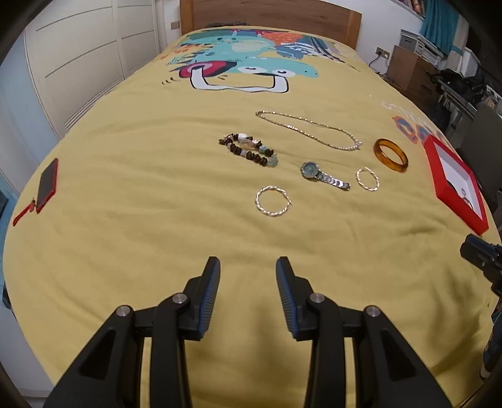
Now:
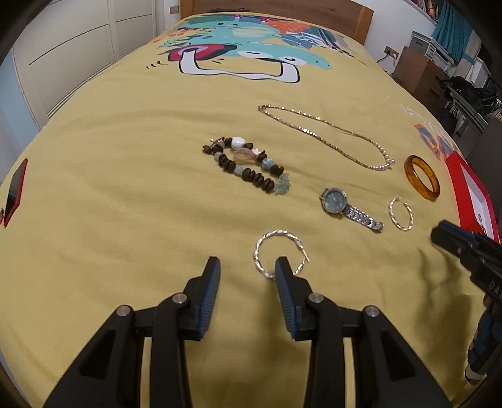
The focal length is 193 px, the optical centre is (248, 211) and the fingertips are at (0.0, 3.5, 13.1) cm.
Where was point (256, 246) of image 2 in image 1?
[256, 196]
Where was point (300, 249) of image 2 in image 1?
[286, 197]
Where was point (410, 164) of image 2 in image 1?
[377, 145]
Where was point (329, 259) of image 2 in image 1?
[306, 203]
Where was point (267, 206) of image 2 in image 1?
[263, 172]
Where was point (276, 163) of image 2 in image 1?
[268, 148]
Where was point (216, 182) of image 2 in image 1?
[228, 160]
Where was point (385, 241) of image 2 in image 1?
[352, 195]
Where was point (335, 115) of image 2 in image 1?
[315, 114]
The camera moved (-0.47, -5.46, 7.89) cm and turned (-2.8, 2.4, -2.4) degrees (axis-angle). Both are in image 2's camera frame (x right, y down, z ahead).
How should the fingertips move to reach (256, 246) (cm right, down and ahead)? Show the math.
Same point in image 1: (256, 196)
Lens distortion: small
With the camera's turn undone = (256, 196) rotated by (2.8, -2.4, 2.4) degrees = (249, 187)
Parallax in y = 187 - 246 = -59 px
Pixels from centre = 187 - 211 = -24 px
Depth = (focal length * move down - pixels from centre * move ahead) / parallax = (193 * (-5.46) - (-24) * 7.89) / (-59) = (-1053.78 - (-189.36)) / (-59) = -864.42 / (-59) = 14.7 cm
Right of the camera = (x - centre x) * depth / focal length = (256 - 248) * 14.7 / 193 = 0.6 cm
Down from the camera = (y - centre y) * depth / focal length = (246 - 211) * 14.7 / 193 = 2.7 cm
Offset = (right, down, depth) - fingertips = (0.6, 2.7, 14.7) - (0.0, 3.5, 13.1) = (0.6, -0.8, 1.6) cm
Would closing now pinch that exact spot? no
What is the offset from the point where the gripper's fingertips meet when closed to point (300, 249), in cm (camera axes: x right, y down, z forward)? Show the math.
Same point in image 1: (286, 197)
Lens distortion: small
With the camera's turn undone = (286, 197) rotated by (2.8, -2.4, 2.4) degrees = (279, 189)
Parallax in y = 189 - 249 = -60 px
Pixels from centre = 189 - 211 = -22 px
Depth = (focal length * move down - pixels from centre * move ahead) / parallax = (193 * (-5.46) - (-22) * 7.89) / (-60) = (-1053.78 - (-173.58)) / (-60) = -880.2 / (-60) = 14.7 cm
Right of the camera: about 4.1 cm
Down from the camera: about 3.0 cm
Offset = (right, down, depth) - fingertips = (4.1, 3.0, 14.7) - (0.0, 3.5, 13.1) = (4.1, -0.5, 1.6) cm
Would closing now pinch that exact spot? no
